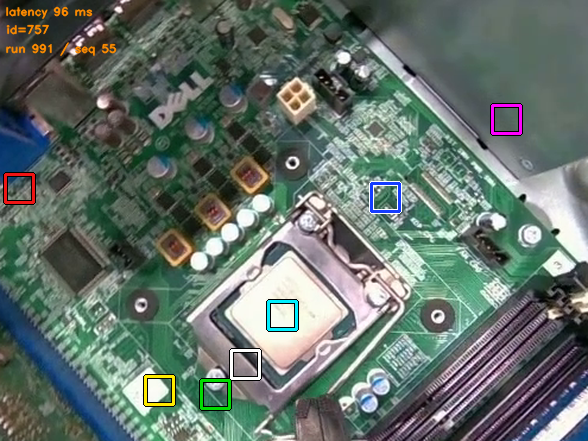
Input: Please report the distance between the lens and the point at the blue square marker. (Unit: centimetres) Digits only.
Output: 17
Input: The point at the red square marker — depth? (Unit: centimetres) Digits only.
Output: 17
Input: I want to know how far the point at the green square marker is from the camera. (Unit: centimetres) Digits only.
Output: 16
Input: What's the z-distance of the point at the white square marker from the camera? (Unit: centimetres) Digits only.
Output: 16
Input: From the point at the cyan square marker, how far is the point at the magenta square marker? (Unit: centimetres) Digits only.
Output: 10
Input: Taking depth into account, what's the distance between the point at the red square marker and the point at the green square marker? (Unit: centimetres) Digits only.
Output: 10
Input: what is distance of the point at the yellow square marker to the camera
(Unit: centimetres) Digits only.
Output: 17
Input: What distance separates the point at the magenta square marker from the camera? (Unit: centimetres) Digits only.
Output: 15
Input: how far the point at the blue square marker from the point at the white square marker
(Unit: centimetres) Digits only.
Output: 8
